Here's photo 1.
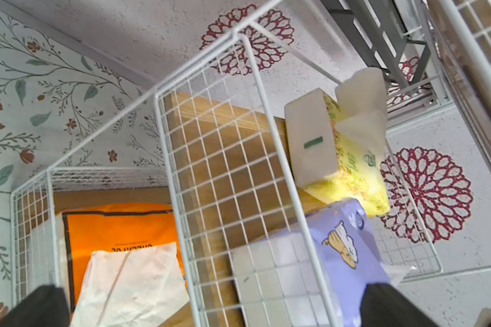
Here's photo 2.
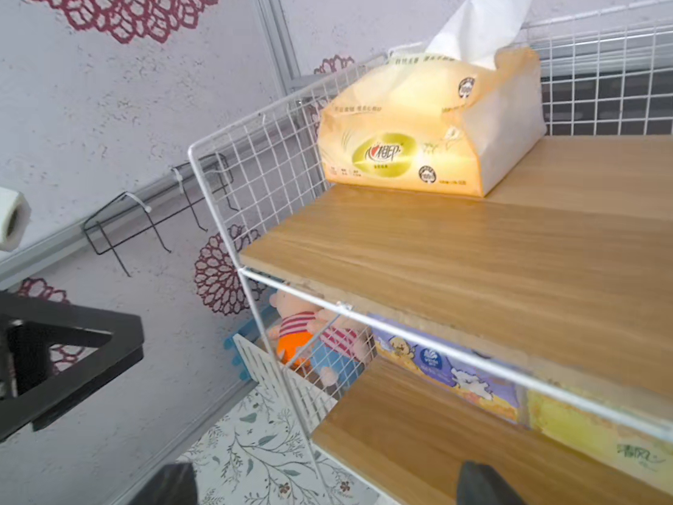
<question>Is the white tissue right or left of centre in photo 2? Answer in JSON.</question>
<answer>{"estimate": "right"}</answer>
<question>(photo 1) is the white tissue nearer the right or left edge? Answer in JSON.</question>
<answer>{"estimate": "left"}</answer>
